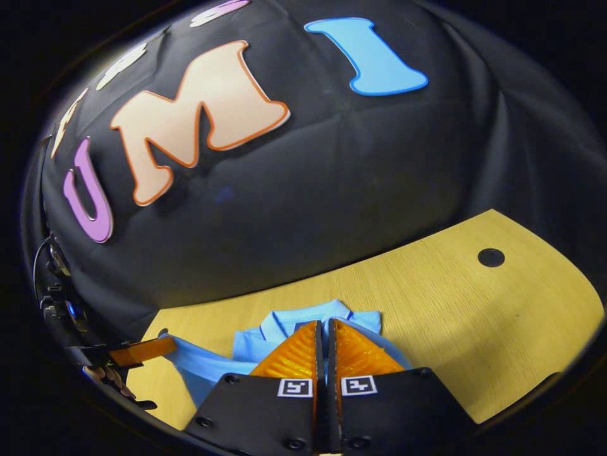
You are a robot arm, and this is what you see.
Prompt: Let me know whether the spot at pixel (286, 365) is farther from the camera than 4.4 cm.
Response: yes

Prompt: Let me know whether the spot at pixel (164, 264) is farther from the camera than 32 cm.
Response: yes

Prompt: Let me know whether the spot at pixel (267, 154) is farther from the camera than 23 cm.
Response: yes

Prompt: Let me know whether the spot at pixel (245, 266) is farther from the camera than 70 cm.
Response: no

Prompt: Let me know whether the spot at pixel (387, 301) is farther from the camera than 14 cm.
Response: yes

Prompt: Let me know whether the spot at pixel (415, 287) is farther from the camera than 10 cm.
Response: yes

